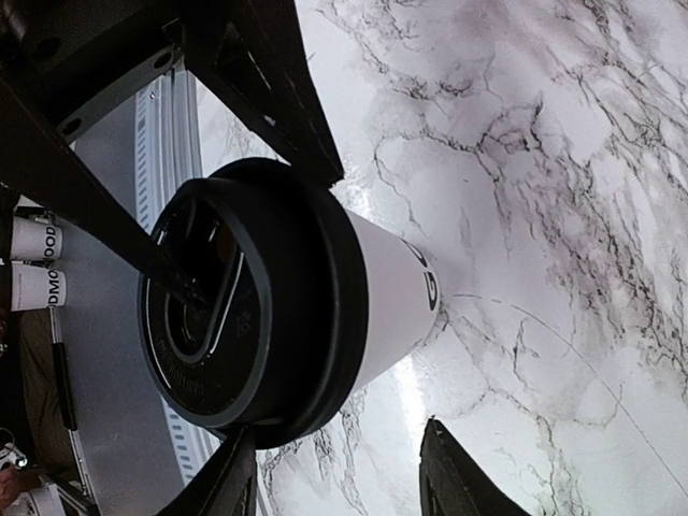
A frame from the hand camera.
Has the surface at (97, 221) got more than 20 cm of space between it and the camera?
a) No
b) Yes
a

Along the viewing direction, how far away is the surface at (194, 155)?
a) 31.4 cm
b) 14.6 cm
a

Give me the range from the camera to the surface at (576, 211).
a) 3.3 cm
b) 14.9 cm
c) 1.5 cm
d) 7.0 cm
b

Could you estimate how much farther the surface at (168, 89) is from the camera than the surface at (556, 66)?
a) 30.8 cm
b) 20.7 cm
b

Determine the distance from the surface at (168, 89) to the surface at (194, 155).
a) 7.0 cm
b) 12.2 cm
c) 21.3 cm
b

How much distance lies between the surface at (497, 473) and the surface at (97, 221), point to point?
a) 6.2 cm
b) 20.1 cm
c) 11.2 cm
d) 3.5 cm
b

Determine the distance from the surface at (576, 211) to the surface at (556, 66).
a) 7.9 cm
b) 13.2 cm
a

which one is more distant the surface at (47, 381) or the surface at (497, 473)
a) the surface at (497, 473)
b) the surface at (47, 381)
b

